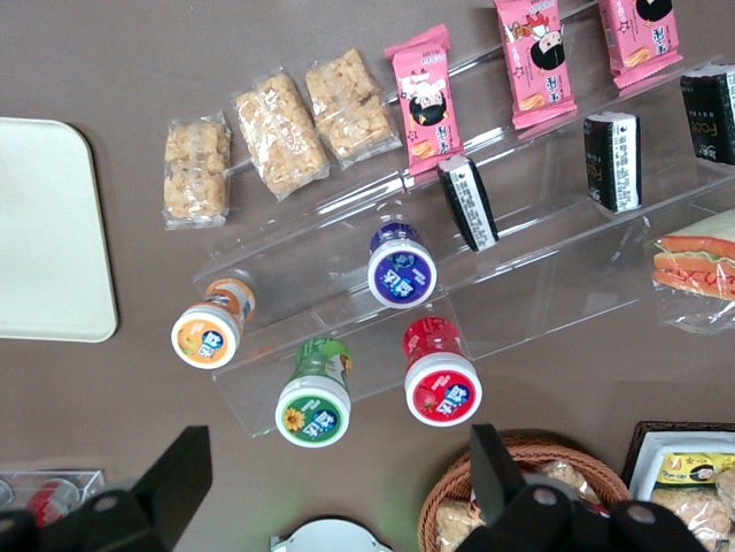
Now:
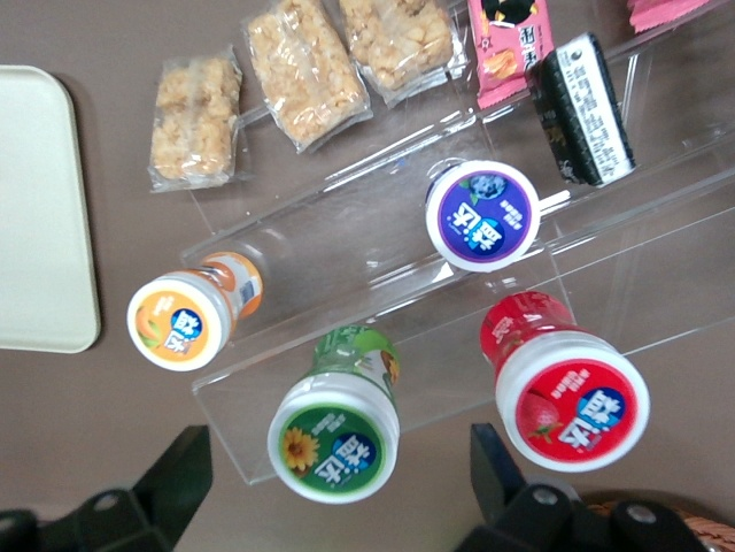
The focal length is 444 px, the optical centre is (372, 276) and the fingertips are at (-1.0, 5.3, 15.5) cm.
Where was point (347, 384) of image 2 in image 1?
[320, 383]
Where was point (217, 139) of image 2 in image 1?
[216, 191]
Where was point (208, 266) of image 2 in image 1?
[219, 293]
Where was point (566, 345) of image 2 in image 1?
[439, 362]
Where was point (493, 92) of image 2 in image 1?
[418, 165]
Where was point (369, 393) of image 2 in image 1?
[332, 387]
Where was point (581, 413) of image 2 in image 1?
[447, 397]
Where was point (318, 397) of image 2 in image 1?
[304, 391]
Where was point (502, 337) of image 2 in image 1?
[412, 349]
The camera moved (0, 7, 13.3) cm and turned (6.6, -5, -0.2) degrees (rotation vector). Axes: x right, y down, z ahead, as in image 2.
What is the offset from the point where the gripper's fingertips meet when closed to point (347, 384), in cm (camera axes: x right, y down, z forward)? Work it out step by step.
Match in image 1: (320, 383)
Lens distortion: small
Without the rotation = (320, 383) rotated by (-6.6, 5, 0.2) degrees = (357, 438)
Shift in y = 438 − 384 = 54 px
Pixels from centre = 438 − 276 = 162 px
Depth = (focal length × move down − pixels from centre × move ahead) / shift = (444 × 7 − 162 × 13.3) / 54 = (3108 − 2154.6) / 54 = 953.4 / 54 = 17.7 cm
Right of the camera = (x − centre x) × depth / focal length = (347 − 372) × 17.7 / 444 = -1.0 cm
Down from the camera = (y − centre y) × depth / focal length = (384 − 276) × 17.7 / 444 = 4.3 cm
Offset = (right, down, depth) − fingertips = (-1.0, 4.3, 17.7) − (-1.0, 5.3, 15.5) = (0.0, -1.0, 2.2) cm
Between the fingers? no
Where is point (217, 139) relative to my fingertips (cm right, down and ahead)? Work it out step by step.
Match in image 1: (216, 191)
Lens distortion: small
Without the rotation = (216, 191) rotated by (-6.6, 5, 0.2) degrees = (261, 244)
Shift in y = 244 − 139 = 105 px
Pixels from centre = 244 − 276 = -32 px
Depth = (focal length × move down − pixels from centre × move ahead) / shift = (444 × 7 − (-32) × 13.3) / 105 = (3108 − (-425.6)) / 105 = 3533.6 / 105 = 33.7 cm
Right of the camera ≈ -11.9 cm
Down from the camera ≈ -10.5 cm
Offset = (right, down, depth) − fingertips = (-11.9, -10.5, 33.7) − (-1.0, 5.3, 15.5) = (-10.9, -15.8, 18.2) cm
Between the fingers? no
